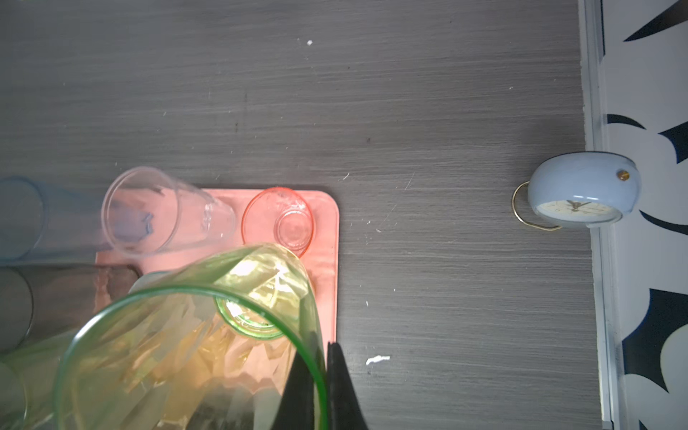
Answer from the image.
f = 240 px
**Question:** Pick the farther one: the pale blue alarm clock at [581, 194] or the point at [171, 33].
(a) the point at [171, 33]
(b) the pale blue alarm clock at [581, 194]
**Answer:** a

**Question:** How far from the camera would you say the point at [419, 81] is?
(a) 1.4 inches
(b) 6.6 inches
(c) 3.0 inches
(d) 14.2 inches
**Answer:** d

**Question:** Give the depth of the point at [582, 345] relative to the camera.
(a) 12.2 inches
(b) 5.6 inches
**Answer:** a

